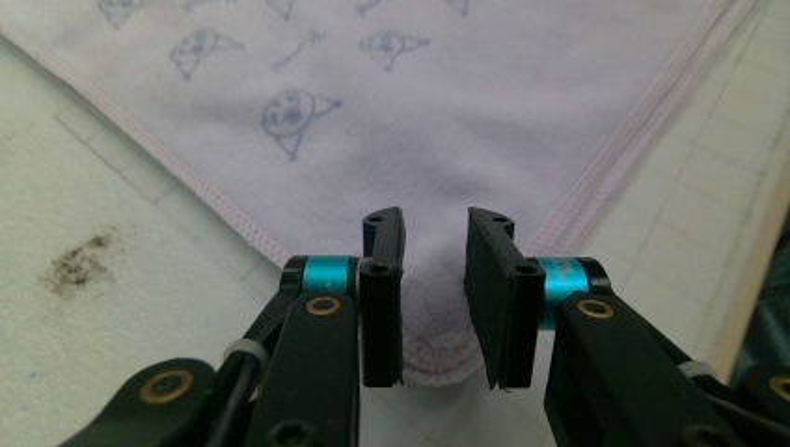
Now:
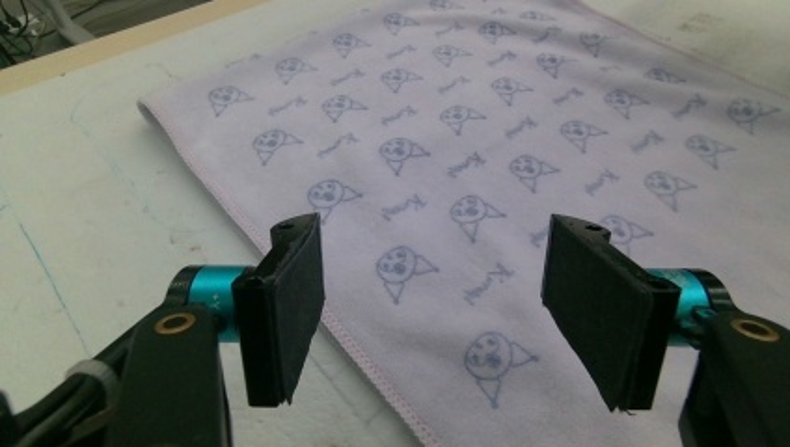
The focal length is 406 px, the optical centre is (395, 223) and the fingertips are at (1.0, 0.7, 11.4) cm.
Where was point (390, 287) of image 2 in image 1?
[182, 66]
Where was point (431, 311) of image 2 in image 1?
[227, 81]
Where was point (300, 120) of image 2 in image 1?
out of view
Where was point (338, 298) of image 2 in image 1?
[123, 89]
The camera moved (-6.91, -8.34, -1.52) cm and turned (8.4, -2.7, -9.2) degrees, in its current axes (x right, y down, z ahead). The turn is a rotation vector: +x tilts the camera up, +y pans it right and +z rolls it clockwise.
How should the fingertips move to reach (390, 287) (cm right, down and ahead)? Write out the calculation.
In image 1: (182, 66)
Lens distortion: small
Without the rotation = (182, 66) rotated by (-8.4, 2.7, 9.2) degrees = (236, 106)
Disparity in y = 106 - 287 = -181 px
Pixels from centre = 106 - 223 = -117 px
Depth = (focal length * move down - pixels from centre * move ahead) / disparity = (406 * (-8.34) - (-117) * (-1.52)) / (-181) = (-3386.04 - 177.84) / (-181) = -3563.88 / (-181) = 19.7 cm
Right of the camera = (x - centre x) * depth / focal length = (390 - 395) * 19.7 / 406 = -0.2 cm
Down from the camera = (y - centre y) * depth / focal length = (287 - 223) * 19.7 / 406 = 3.1 cm
From the fingertips = (right, down, depth) - fingertips = (-0.2, 3.1, 19.7) - (1.0, 0.7, 11.4) = (-1.2, 2.4, 8.3) cm
Between the fingers? no
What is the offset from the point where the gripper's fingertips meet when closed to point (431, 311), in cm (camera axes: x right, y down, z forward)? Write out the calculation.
In image 1: (227, 81)
Lens distortion: small
Without the rotation = (227, 81) rotated by (-8.4, 2.7, 9.2) degrees = (274, 125)
Disparity in y = 125 - 311 = -186 px
Pixels from centre = 125 - 223 = -98 px
Depth = (focal length * move down - pixels from centre * move ahead) / disparity = (406 * (-8.34) - (-98) * (-1.52)) / (-186) = (-3386.04 - 148.96) / (-186) = -3535 / (-186) = 19.0 cm
Right of the camera = (x - centre x) * depth / focal length = (431 - 395) * 19.0 / 406 = 1.7 cm
Down from the camera = (y - centre y) * depth / focal length = (311 - 223) * 19.0 / 406 = 4.1 cm
From the fingertips = (right, down, depth) - fingertips = (1.7, 4.1, 19.0) - (1.0, 0.7, 11.4) = (0.7, 3.4, 7.6) cm
Between the fingers? no
